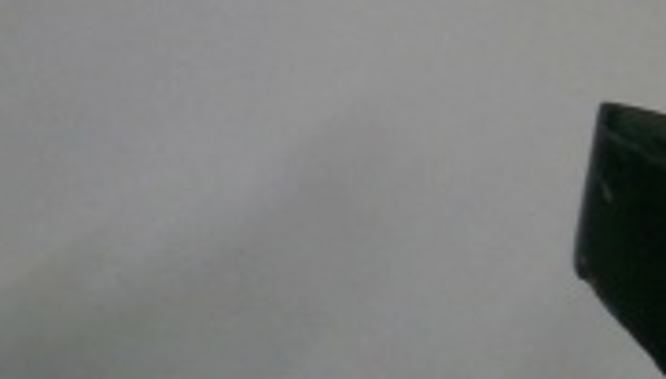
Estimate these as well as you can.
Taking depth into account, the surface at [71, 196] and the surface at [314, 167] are 4.5 centimeters apart.
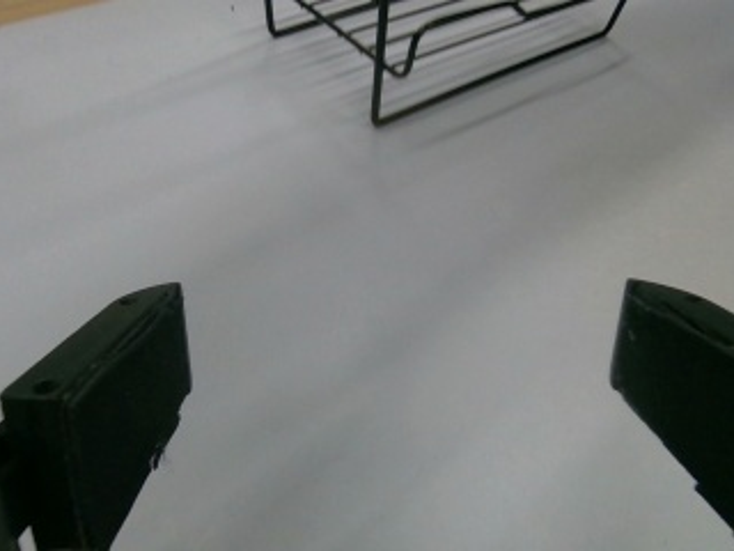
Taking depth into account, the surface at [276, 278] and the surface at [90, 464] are 13.6 centimeters apart.
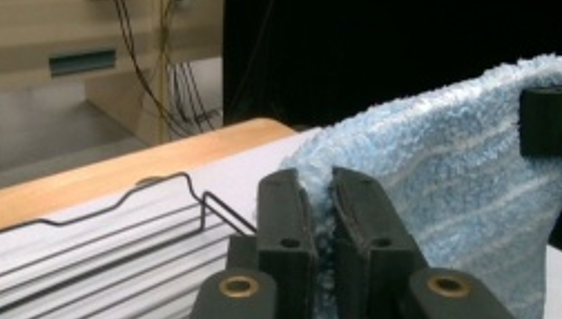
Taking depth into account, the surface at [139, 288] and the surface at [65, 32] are 127.6 centimeters apart.
